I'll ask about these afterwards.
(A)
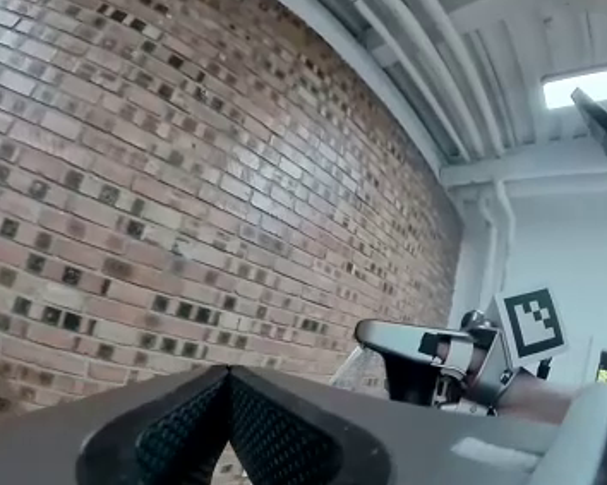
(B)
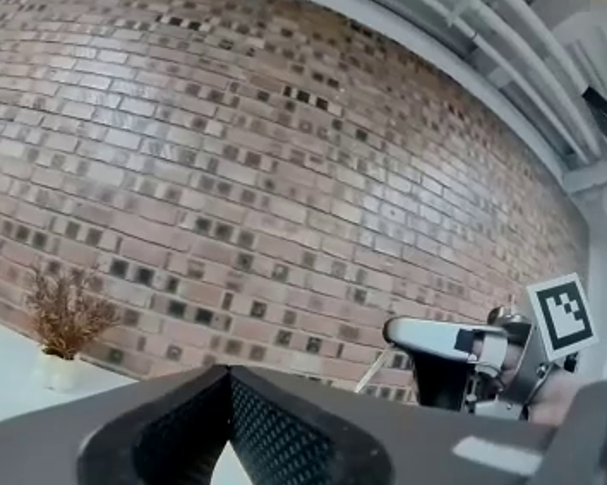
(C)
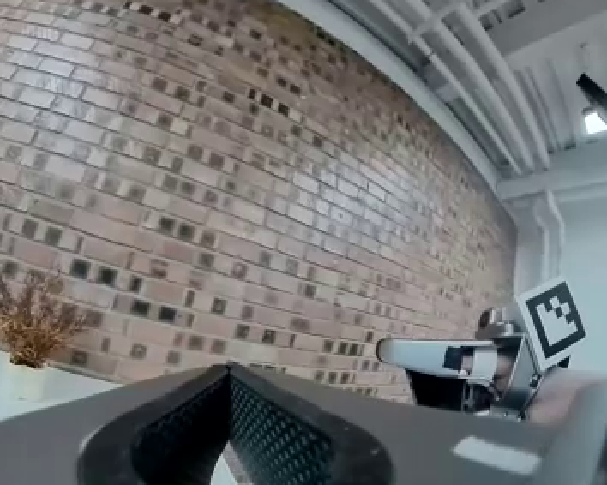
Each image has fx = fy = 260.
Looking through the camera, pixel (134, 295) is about twenty-three inches away.
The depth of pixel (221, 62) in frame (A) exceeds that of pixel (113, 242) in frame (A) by nine inches.
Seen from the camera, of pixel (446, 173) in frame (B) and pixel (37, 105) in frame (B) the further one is pixel (446, 173) in frame (B).
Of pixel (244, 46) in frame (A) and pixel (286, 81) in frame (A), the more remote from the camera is pixel (286, 81) in frame (A).
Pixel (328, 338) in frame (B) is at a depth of thirty-one inches.
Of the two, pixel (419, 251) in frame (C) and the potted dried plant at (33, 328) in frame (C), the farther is pixel (419, 251) in frame (C).
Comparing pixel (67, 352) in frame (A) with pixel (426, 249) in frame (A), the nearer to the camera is pixel (67, 352) in frame (A).
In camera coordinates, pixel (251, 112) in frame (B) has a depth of thirty inches.
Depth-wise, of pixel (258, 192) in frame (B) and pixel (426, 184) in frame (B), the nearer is pixel (258, 192) in frame (B).
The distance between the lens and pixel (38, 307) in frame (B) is thirteen inches.
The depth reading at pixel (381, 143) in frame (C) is forty-eight inches.
